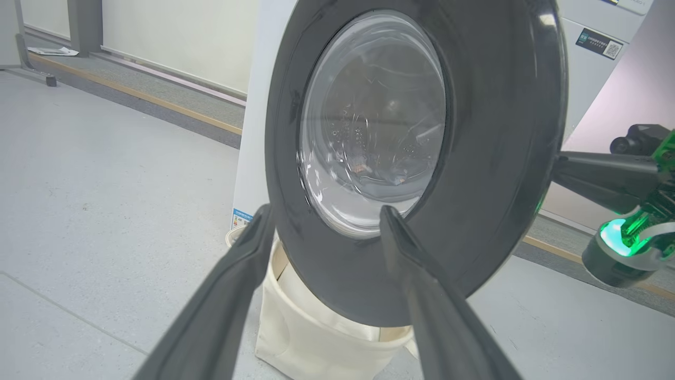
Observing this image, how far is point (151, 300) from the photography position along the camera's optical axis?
558 millimetres

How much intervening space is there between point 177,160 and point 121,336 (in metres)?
0.78

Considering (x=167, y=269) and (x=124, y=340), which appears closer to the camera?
(x=124, y=340)

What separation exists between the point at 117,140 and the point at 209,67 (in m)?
0.56

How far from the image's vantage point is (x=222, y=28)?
1209 millimetres

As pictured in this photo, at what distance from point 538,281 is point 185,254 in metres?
1.32

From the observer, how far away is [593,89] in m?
0.40

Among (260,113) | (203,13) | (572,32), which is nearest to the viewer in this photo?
(572,32)

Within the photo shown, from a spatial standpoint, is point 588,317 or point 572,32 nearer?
point 572,32

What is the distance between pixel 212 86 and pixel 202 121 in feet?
0.83

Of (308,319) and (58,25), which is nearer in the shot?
(308,319)

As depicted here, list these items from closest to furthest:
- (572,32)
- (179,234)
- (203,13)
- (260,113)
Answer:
1. (572,32)
2. (260,113)
3. (179,234)
4. (203,13)

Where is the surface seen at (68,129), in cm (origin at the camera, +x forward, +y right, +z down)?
(106.5, -116.9, -24.0)

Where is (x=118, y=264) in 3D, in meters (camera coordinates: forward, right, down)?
(0.611, -0.534, 0.196)

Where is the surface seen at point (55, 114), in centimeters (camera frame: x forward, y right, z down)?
(113.3, -131.8, -32.5)

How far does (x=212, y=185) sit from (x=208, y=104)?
0.54m

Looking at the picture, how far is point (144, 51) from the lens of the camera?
1.37 m

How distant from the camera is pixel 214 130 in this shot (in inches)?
49.03

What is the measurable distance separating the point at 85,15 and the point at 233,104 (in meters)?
0.95

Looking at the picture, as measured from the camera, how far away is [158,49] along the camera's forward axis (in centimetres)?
134.5

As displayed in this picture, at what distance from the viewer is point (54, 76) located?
131.0cm

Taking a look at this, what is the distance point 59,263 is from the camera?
566 millimetres

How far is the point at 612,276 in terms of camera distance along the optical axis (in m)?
0.18
